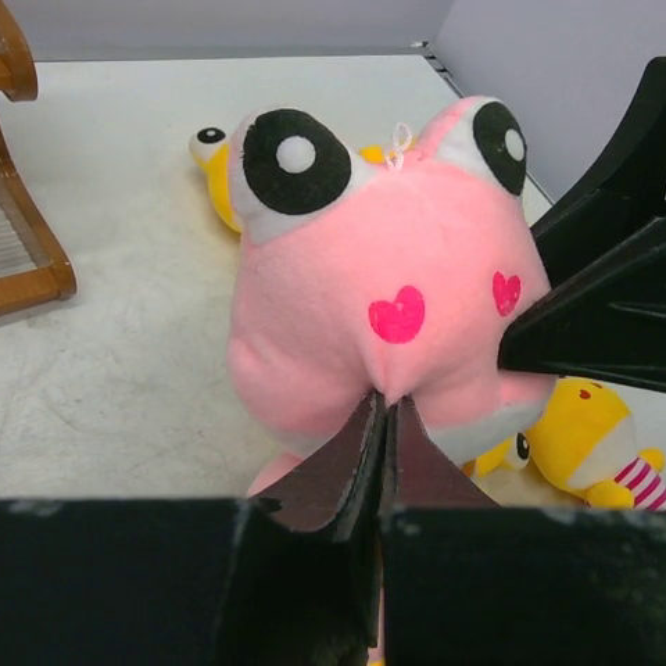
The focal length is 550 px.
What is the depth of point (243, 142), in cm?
14.1
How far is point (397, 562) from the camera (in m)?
0.031
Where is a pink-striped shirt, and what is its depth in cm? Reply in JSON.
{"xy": [638, 477], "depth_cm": 45.7}
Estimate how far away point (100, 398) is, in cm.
36.6
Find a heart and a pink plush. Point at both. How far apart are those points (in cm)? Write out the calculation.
Heart: pixel (397, 319), depth ≈ 14.0 cm
Pink plush: pixel (389, 274), depth ≈ 14.1 cm
Offset across the image ≈ 1.2 cm
Depth offset = 14.1 - 14.0 = 0.1 cm
Straight-line distance = √(offset across the image² + depth offset²) = √(1.2² + 0.1²) = 1.2 cm
